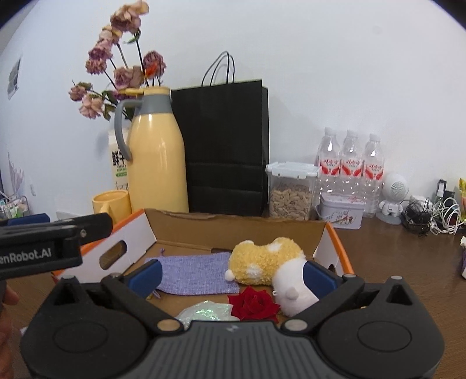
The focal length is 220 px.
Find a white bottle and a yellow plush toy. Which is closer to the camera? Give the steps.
White bottle: pixel (374, 158), depth ≈ 46.4 cm
Yellow plush toy: pixel (253, 265), depth ≈ 27.3 cm
Comparison: 27.3 < 46.4
Closer: yellow plush toy
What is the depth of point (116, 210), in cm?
43.4
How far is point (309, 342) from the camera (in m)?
0.048
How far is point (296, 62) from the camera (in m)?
0.474
